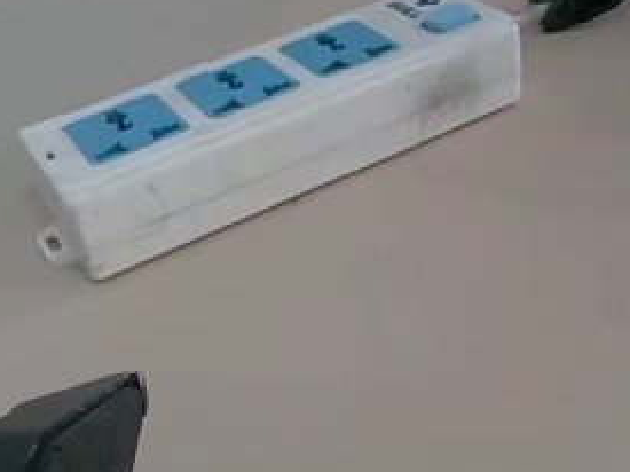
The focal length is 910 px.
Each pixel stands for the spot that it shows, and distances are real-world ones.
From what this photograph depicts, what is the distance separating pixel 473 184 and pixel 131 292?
4.85 inches

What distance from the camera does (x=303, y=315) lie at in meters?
0.277

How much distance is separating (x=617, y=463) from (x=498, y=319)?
6.3cm

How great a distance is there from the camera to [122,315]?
0.950 feet

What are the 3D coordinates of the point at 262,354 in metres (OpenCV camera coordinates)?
(-0.015, 0.035, 0.266)

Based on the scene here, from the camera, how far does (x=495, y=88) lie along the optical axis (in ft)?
1.142

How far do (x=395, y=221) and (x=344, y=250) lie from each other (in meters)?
0.022

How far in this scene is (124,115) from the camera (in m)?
0.315

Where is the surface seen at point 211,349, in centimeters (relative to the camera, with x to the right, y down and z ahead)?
(-3.0, 3.4, 27.1)

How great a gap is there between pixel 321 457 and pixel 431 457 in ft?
0.093

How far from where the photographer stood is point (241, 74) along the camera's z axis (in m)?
0.327

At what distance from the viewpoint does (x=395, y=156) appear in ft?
1.122

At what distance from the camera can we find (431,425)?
233 mm

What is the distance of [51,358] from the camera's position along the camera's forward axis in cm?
27.8

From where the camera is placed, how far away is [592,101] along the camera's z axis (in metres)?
0.356

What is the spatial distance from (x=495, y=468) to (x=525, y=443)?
0.46 inches

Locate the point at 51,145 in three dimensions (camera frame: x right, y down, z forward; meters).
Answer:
(-0.085, -0.029, 0.304)

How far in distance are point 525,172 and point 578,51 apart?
9.4cm
